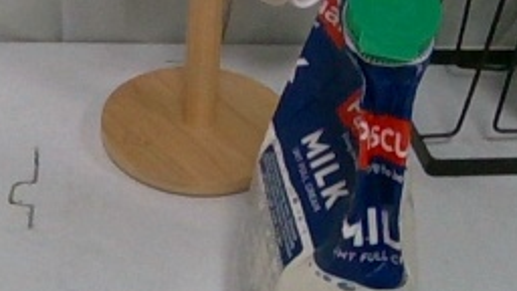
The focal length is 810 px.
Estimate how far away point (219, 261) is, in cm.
44.0
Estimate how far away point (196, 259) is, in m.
0.440
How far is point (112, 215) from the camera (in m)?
0.469
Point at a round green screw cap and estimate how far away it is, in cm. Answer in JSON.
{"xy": [392, 5], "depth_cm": 26.7}
